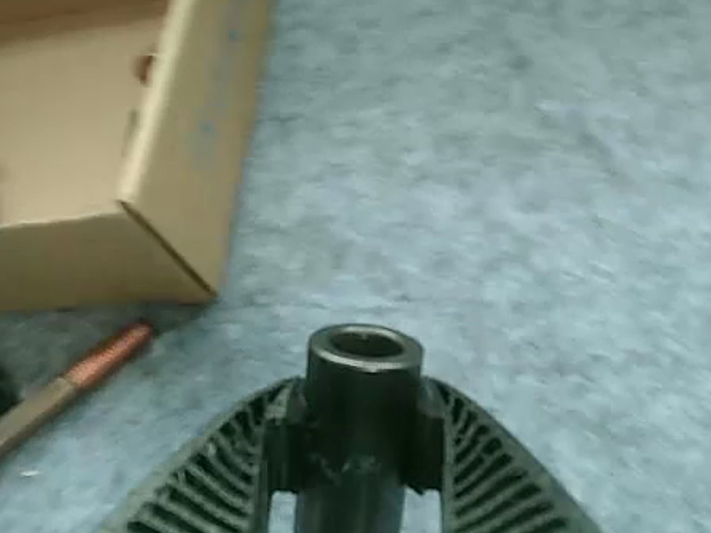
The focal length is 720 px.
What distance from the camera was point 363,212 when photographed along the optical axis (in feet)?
0.772

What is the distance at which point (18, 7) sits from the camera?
0.328 metres

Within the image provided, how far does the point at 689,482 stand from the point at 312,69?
0.628ft

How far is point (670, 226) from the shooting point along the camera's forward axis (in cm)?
20.2

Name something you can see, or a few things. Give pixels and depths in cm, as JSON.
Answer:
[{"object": "box", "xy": [215, 67], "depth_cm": 24.0}, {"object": "loose bolt", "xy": [31, 411], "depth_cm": 22.3}]

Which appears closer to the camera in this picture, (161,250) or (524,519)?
(524,519)

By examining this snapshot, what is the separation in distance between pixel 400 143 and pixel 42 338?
0.449 feet

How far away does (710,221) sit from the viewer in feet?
0.654

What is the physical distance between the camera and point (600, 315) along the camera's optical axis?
0.641 feet

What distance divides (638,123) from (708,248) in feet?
0.160

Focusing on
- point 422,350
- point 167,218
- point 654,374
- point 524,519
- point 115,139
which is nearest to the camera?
point 524,519

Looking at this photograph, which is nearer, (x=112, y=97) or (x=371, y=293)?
(x=371, y=293)

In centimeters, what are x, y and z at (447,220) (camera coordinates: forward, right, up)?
(22.5, 2.9, 1.5)

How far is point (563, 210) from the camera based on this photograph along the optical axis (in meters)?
0.214

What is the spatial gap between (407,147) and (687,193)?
9.0cm

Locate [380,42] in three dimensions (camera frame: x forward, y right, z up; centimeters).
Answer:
(27.2, 1.0, 8.5)

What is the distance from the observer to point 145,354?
0.764 feet

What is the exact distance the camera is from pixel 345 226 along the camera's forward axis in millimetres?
235
